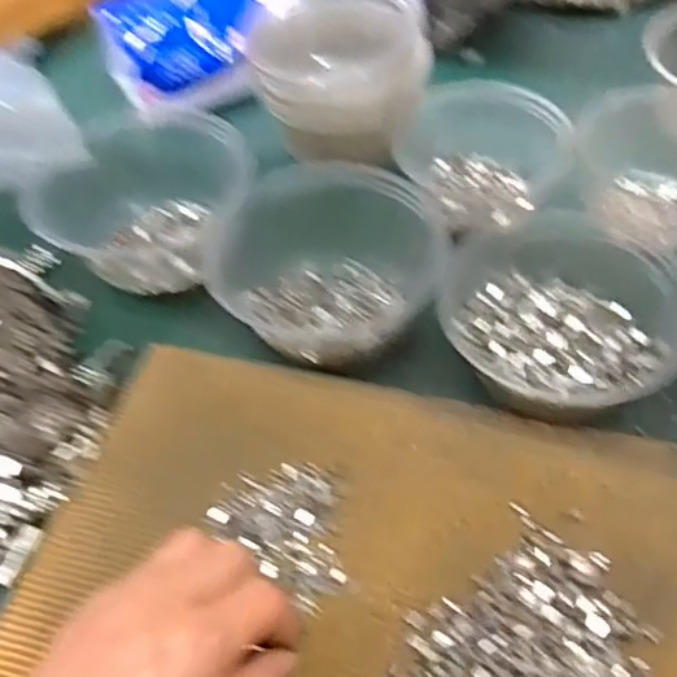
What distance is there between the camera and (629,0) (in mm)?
642

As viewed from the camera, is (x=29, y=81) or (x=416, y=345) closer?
(x=416, y=345)

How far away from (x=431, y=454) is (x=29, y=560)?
0.215 meters

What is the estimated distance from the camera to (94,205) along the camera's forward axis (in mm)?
495

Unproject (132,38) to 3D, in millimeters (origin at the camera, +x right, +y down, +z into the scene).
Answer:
(-144, -211, 569)

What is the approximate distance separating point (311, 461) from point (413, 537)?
71mm

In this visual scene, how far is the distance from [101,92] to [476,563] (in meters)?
0.599

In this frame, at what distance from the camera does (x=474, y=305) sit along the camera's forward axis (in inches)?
16.33

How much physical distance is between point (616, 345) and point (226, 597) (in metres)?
0.250

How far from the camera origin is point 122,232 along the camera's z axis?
0.500 metres

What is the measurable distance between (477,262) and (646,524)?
171mm

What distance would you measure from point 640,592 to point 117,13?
535 mm

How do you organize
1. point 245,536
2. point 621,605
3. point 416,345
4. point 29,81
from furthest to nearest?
point 29,81 > point 416,345 > point 245,536 > point 621,605

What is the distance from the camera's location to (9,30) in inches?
25.82

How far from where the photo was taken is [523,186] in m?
0.514

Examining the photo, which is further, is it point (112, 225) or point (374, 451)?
point (112, 225)

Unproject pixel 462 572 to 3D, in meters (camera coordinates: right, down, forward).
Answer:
(0.061, 0.115, 0.340)

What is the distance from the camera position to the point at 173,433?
408 millimetres

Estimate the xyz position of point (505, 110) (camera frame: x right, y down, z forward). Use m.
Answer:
(0.116, -0.154, 0.511)

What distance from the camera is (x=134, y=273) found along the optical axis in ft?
1.558

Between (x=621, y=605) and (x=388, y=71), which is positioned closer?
(x=621, y=605)

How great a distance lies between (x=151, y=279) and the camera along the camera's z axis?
478 mm

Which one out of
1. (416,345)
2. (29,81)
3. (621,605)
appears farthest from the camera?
(29,81)
